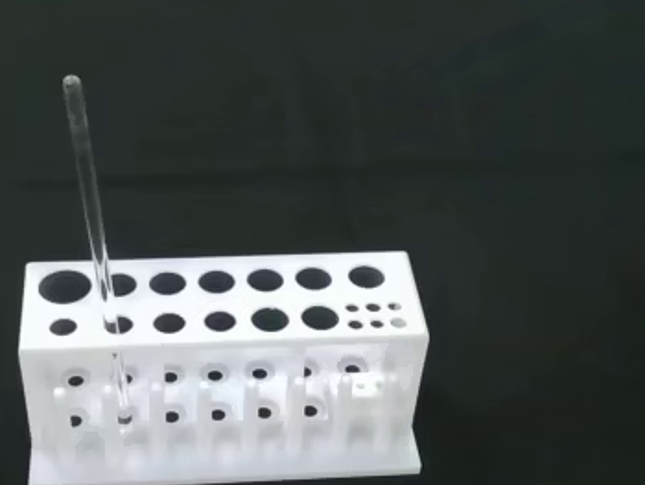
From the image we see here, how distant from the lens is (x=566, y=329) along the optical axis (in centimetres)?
77.4

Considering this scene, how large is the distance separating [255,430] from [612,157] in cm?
42.1

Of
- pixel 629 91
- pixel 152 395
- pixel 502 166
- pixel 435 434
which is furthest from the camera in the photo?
pixel 629 91

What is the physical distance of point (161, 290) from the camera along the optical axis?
2.167 ft

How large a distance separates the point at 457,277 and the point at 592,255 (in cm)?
10.5

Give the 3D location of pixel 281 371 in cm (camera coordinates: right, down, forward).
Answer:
(-2.4, 7.7, 66.3)

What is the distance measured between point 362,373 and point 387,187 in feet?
0.812

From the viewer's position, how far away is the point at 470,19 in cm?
106.8

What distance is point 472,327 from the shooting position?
0.768 metres

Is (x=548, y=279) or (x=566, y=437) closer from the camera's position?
(x=566, y=437)

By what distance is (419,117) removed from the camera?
0.947 m

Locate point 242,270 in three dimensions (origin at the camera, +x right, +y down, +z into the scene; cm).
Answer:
(-4.7, 1.6, 66.0)

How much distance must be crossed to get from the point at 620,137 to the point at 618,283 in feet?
0.585

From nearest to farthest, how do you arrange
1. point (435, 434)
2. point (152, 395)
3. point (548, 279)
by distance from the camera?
point (152, 395)
point (435, 434)
point (548, 279)

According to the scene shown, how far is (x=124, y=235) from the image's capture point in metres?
0.809

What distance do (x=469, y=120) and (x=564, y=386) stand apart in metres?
0.291

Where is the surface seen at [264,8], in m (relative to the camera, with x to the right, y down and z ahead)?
(-0.054, -0.217, 1.056)

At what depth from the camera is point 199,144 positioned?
89.6 cm

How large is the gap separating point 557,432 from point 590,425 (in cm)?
2.3

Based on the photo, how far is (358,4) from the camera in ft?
3.522

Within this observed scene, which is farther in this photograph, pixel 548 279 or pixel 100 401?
pixel 548 279

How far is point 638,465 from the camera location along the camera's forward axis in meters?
0.690

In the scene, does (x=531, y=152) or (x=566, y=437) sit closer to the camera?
(x=566, y=437)
